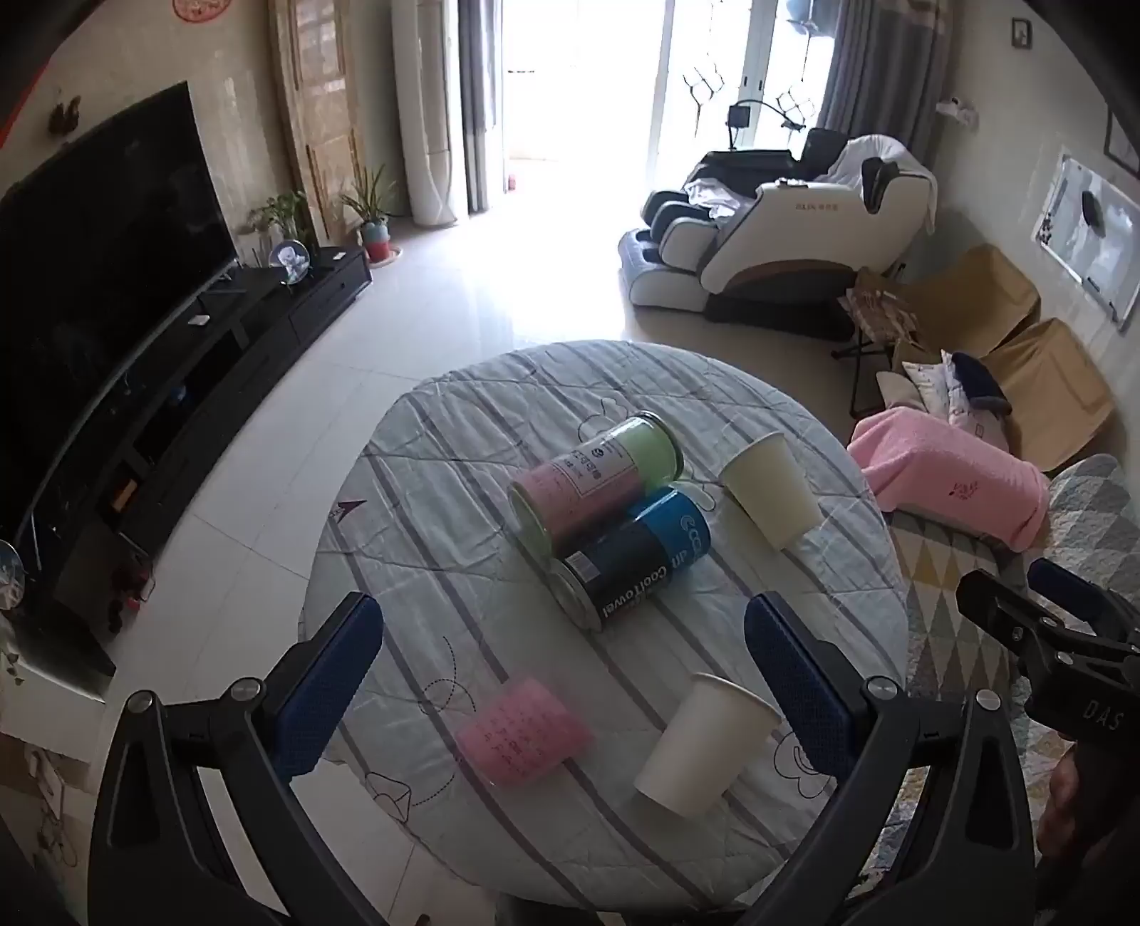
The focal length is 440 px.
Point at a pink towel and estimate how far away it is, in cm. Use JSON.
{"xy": [920, 464], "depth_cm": 64.3}
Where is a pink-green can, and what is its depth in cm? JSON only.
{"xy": [571, 493], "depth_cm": 30.9}
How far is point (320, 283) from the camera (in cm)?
149.4
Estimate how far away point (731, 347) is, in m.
1.64
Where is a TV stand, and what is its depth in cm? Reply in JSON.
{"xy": [251, 339], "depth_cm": 126.3}
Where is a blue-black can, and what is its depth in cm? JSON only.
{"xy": [662, 535], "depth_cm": 29.4}
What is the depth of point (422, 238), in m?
2.17
